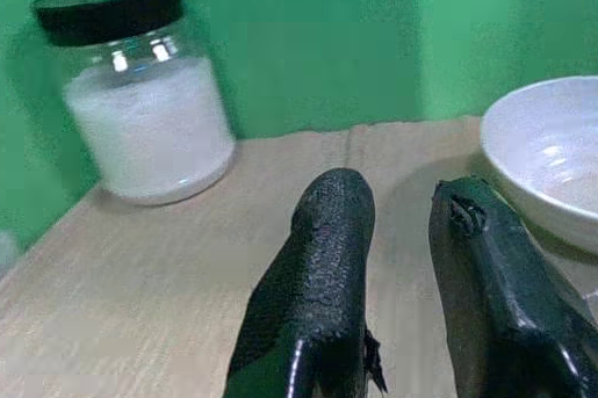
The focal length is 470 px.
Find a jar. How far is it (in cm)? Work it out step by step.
Position in the image: (141, 94)
Endpoints: (71, 112), (209, 65)
Span in pixels = √((209 − 71)² + (112 − 65)²) = 146 px
Actual span ≈ 10.5 cm
Distance from the camera = focal length × actual span ÷ span in pixels = 470 × 10.5 ÷ 146 = 33.8 cm
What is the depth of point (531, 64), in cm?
42.0
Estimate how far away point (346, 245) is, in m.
0.073
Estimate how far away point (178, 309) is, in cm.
27.6
